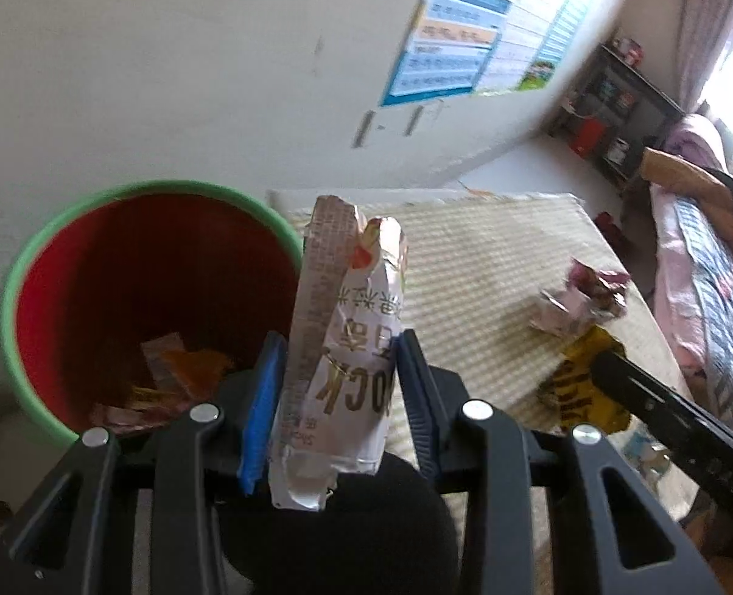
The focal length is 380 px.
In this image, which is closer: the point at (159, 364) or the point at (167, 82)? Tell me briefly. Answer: The point at (167, 82), by the look of it.
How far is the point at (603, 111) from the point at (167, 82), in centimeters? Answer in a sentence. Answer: I get 268.6 centimeters.
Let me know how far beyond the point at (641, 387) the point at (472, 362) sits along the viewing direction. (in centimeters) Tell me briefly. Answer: Around 19.0 centimeters, I think.
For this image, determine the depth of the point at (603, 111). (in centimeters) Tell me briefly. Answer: 197.0 centimeters, roughly.
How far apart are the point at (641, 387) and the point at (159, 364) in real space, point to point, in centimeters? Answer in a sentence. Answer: I get 44.6 centimeters.
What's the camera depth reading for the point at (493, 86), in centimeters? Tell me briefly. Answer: About 97.7 centimeters.
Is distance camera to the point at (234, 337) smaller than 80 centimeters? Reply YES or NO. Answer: YES
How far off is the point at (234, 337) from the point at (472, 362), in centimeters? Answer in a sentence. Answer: My estimate is 25.0 centimeters.
